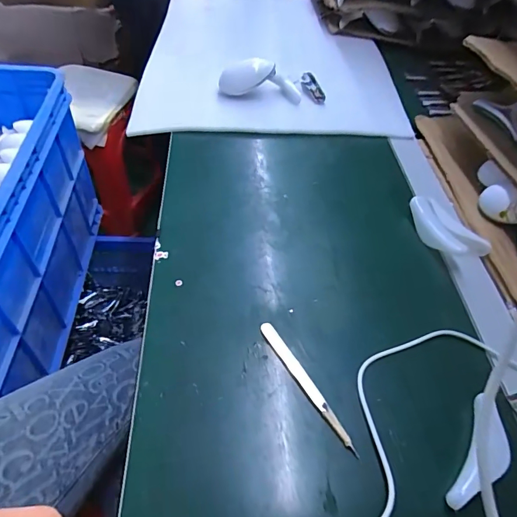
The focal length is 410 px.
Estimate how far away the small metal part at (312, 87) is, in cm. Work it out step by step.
Edge pixels: (303, 72), (322, 104)
Physical span across the line of sight: about 5.5 cm
Span in pixels = sqrt((322 - 303)^2 + (104 - 72)^2) = 37 px
Depth = focal length * physical span / span in pixels = 410 * 5.5 / 37 = 60.9 cm
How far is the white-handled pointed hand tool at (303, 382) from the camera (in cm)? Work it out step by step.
Edge pixels: (262, 323), (358, 455)
Physical span across the line of sight: about 13.3 cm
Span in pixels = sqrt((358 - 262)^2 + (455 - 323)^2) = 163 px
Depth = focal length * physical span / span in pixels = 410 * 13.3 / 163 = 33.5 cm
